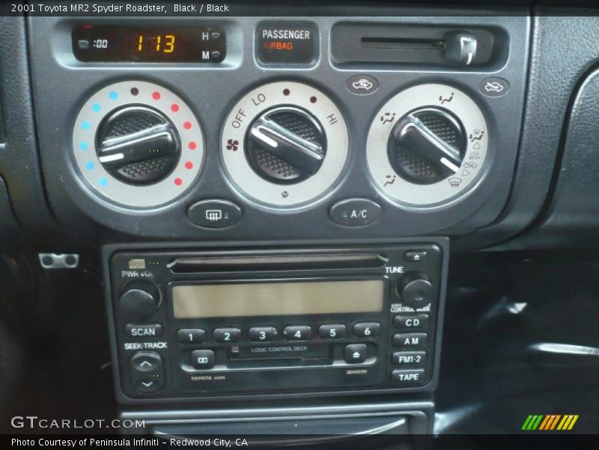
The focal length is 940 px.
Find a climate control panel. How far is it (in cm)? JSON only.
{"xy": [281, 126], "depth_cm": 53.0}
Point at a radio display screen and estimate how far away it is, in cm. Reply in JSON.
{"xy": [277, 298], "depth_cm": 57.9}
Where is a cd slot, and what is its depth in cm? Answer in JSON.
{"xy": [274, 262], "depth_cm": 57.4}
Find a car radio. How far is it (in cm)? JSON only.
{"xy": [275, 319], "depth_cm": 58.1}
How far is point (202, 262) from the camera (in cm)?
57.1
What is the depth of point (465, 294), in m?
0.72
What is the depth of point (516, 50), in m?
0.53
